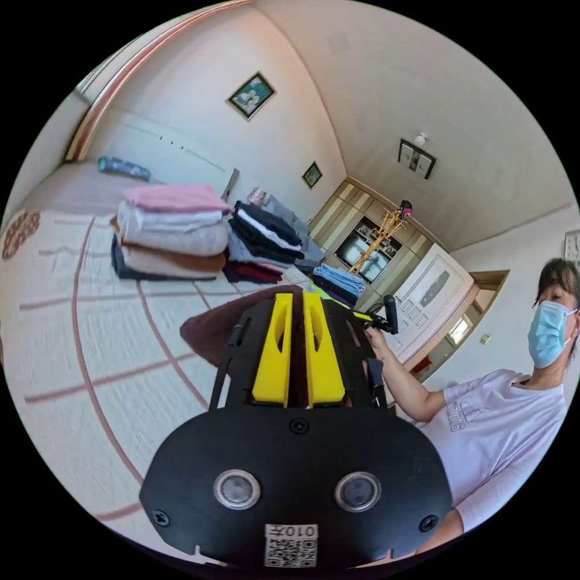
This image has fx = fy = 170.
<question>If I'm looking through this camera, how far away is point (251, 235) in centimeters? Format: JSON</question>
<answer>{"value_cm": 67.0}</answer>
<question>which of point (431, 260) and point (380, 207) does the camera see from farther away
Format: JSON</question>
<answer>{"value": "point (380, 207)"}</answer>
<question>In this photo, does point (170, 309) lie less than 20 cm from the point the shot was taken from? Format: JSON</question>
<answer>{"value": false}</answer>
